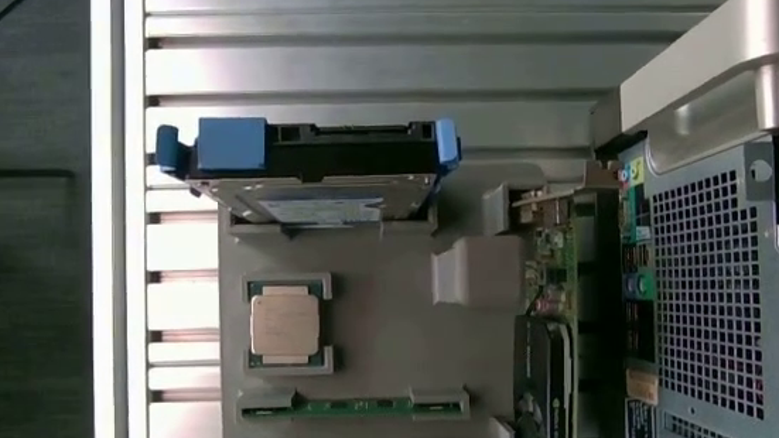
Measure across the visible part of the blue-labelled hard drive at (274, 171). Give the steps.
Real span: about 11.3 cm
Edges: (163, 170), (447, 174)
Span in pixels = sqrt((447 - 163)^2 + (174 - 170)^2) = 284 px
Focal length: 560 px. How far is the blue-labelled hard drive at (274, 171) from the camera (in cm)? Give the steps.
Distance = focal length * real span / span in pixels = 560 * 11.3 / 284 = 22.3 cm
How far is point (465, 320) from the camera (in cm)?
36.8
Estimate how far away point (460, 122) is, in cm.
37.9
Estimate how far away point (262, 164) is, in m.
0.217
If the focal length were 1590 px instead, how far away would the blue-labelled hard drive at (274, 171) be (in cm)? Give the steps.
Distance = focal length * real span / span in pixels = 1590 * 11.3 / 284 = 63.3 cm
